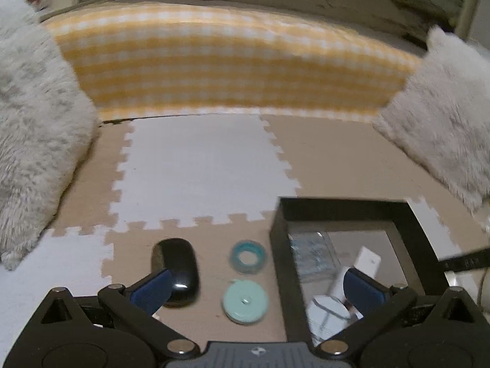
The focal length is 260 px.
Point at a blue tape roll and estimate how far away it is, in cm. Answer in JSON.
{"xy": [245, 245], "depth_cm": 31.9}
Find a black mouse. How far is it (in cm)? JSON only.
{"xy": [175, 255], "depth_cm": 27.1}
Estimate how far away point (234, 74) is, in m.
0.466
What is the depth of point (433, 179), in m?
0.526
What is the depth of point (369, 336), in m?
0.063
